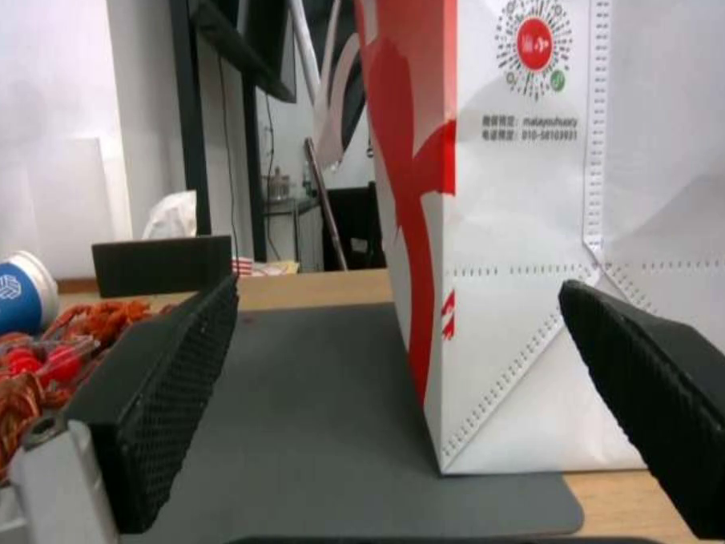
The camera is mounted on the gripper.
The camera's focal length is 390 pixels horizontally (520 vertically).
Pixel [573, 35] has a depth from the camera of 21.6 cm.
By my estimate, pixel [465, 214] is 22.6 cm from the camera.
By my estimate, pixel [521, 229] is 22.8 cm from the camera.
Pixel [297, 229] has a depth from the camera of 194.4 cm.
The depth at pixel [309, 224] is 231.7 cm.
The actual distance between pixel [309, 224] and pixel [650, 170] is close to 215.7 cm.
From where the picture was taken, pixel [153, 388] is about 7.6 cm away.
